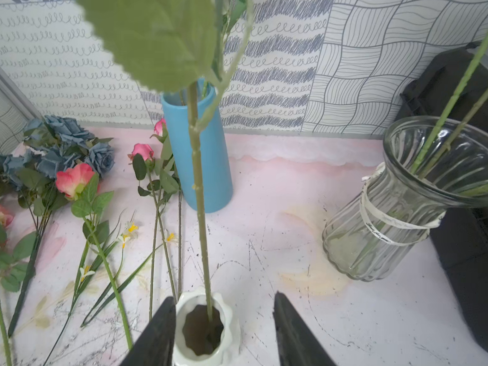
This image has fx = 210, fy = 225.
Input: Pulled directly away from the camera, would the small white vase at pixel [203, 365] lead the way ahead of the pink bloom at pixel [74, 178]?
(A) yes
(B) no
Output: (B)
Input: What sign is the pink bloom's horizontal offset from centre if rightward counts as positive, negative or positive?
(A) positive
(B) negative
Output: (B)
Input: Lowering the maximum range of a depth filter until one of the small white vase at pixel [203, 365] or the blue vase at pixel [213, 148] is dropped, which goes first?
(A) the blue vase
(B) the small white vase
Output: (A)
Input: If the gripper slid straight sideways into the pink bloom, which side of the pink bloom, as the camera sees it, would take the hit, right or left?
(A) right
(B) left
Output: (A)
